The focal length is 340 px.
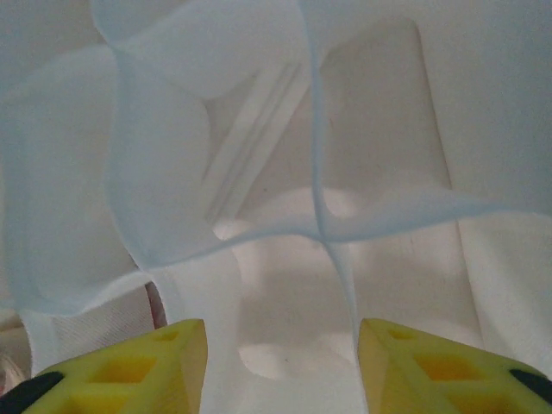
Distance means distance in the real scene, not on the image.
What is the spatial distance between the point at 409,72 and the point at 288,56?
2.59 inches

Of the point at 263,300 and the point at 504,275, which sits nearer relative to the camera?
the point at 504,275

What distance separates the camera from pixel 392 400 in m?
0.07

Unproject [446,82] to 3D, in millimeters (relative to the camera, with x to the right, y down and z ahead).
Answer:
(86, -65, 170)

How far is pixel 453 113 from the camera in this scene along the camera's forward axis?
170 mm

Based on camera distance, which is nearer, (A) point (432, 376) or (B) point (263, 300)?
(A) point (432, 376)

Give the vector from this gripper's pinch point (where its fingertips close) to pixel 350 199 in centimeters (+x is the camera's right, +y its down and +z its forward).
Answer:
(3.9, -4.1, 9.3)

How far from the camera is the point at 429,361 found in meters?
0.07

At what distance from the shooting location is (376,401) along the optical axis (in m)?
0.08

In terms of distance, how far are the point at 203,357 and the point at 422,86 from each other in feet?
0.54

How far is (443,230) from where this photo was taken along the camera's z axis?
0.17m

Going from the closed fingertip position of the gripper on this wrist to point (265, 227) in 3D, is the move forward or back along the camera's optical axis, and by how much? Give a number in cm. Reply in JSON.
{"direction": "forward", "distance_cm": 10.5}

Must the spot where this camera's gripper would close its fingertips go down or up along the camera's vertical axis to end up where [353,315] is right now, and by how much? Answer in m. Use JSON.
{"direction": "down", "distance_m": 0.024}

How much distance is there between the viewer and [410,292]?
182 millimetres

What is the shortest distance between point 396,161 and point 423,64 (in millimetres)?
52

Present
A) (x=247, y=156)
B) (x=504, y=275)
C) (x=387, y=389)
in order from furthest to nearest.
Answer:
(x=247, y=156)
(x=504, y=275)
(x=387, y=389)

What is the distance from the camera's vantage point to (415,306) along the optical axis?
182mm

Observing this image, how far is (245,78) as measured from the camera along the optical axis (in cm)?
19.4

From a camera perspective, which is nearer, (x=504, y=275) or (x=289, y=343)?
(x=504, y=275)

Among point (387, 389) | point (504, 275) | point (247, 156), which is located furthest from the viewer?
point (247, 156)

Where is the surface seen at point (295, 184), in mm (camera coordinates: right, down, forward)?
(10, -15, 193)

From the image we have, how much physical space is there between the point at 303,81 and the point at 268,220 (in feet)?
0.27

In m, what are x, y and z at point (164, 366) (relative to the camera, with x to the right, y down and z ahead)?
(-0.022, 0.031, 0.066)

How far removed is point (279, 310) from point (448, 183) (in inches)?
4.62

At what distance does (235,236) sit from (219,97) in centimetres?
8.3

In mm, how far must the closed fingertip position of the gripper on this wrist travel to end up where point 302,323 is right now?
110

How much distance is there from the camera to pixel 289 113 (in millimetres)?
191
